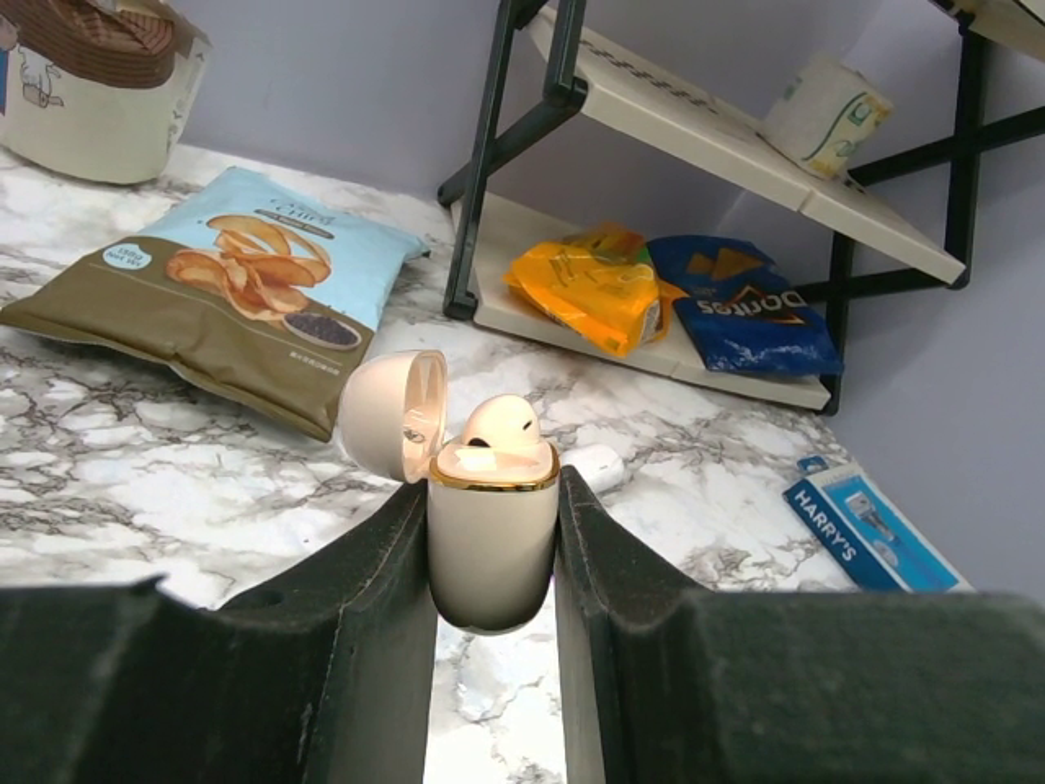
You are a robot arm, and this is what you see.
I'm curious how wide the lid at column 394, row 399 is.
about 1.0 inches
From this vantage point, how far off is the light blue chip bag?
about 17.3 inches
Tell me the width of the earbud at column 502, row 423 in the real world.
about 0.6 inches
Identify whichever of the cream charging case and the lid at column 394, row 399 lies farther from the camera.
the lid
